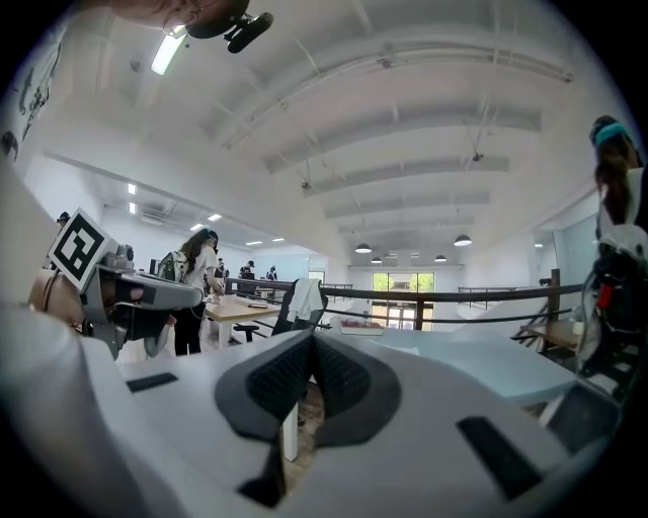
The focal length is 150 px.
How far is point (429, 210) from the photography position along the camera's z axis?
415.0cm

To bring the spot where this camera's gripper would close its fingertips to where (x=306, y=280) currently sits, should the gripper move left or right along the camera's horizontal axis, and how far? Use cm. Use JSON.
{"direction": "left", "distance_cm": 11.2}

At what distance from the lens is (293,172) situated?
321.5 cm

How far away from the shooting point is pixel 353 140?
7.158ft

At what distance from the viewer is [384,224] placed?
5.417m

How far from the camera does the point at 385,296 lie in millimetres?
1225

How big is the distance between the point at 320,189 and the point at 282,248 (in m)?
2.856

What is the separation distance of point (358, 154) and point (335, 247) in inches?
141.13

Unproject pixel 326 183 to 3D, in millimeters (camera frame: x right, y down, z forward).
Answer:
(203, -1994, 3817)

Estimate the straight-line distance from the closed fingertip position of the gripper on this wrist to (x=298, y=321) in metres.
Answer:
1.240

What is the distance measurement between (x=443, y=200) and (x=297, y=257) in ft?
17.052

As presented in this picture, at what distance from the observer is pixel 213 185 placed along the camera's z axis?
2.150m

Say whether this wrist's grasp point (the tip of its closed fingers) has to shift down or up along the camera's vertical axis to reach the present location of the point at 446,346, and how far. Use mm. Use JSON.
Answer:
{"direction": "down", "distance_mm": 397}

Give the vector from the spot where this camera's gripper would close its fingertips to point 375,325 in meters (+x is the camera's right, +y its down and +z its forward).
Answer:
(0.378, 0.386, 0.828)

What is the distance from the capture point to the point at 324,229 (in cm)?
520.5

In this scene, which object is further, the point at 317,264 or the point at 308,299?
the point at 317,264

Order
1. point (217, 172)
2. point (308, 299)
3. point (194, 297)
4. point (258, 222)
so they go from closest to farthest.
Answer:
point (194, 297) < point (308, 299) < point (217, 172) < point (258, 222)

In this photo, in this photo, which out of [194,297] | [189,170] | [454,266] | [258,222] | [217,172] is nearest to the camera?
[194,297]

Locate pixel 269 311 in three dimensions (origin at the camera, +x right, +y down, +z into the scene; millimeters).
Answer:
(-466, 499, 1386)

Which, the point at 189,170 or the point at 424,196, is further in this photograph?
the point at 424,196

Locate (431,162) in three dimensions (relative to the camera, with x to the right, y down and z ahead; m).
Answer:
(2.487, -2.130, 2.600)

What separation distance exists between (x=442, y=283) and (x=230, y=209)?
7009 millimetres

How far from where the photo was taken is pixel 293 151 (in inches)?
104.74

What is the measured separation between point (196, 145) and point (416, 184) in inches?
188.99

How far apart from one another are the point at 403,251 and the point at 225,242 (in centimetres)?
709.8

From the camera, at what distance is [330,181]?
3.750 m
